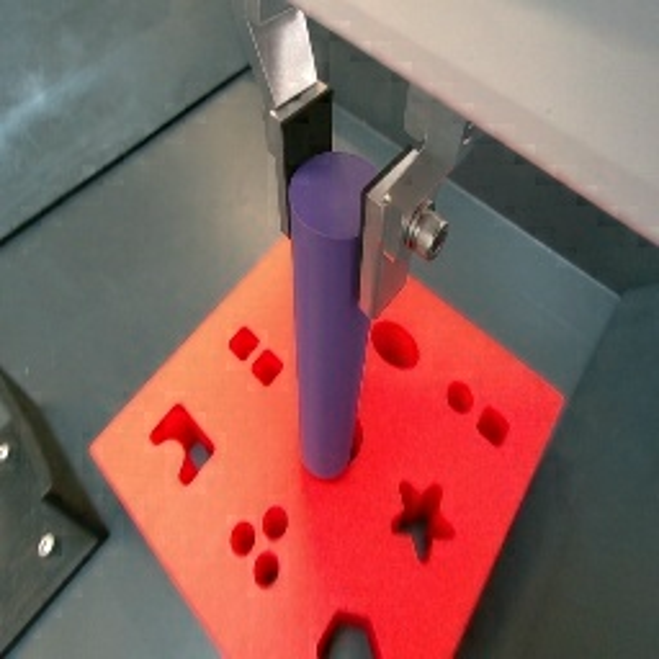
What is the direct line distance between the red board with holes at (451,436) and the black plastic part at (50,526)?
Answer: approx. 28.7cm
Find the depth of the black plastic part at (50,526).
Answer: approx. 28.7cm
